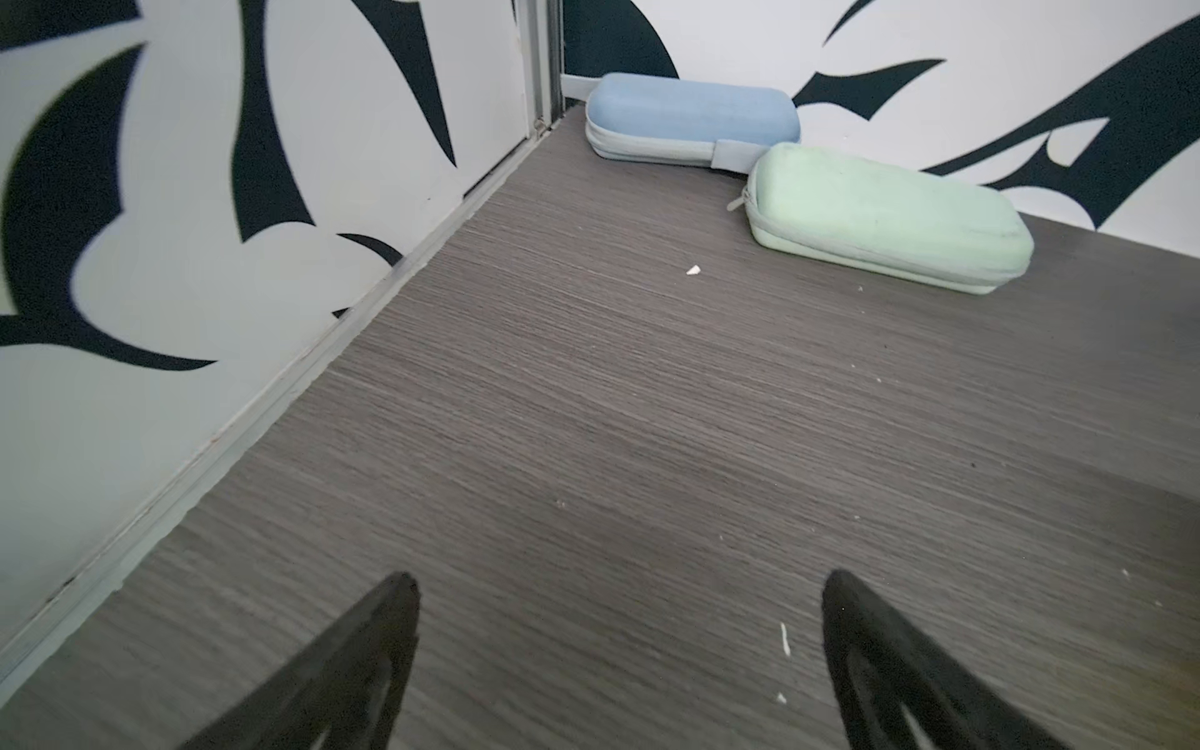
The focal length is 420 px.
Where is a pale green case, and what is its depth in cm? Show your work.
Position in the image: (835, 207)
Edges: (877, 272), (900, 167)
Span in the image = √((900 − 877)² + (272 − 167)²) = 107 px
Real span ≈ 7.3 cm
Depth = focal length × real span ÷ span in the image = 420 × 7.3 ÷ 107 = 28.7 cm
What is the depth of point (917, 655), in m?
0.069
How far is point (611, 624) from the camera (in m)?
0.160
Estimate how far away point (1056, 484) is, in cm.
20.7
